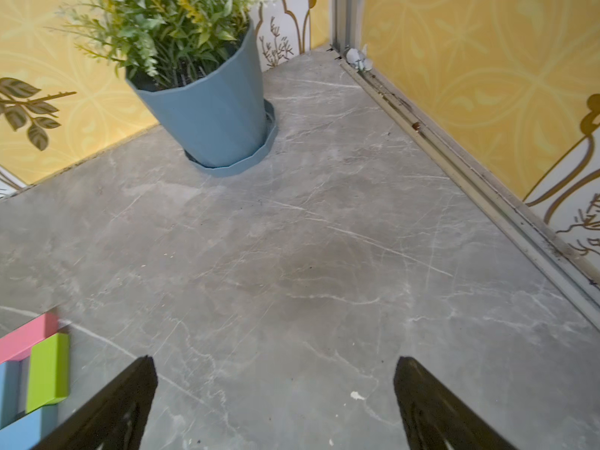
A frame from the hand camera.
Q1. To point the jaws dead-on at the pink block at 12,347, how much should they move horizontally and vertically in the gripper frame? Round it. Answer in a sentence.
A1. In gripper coordinates, pointing the fingers straight at the pink block at 12,347 calls for a shift of 27 centimetres left and 14 centimetres down.

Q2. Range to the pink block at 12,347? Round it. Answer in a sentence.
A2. The distance from the camera to the pink block at 12,347 is 27 centimetres.

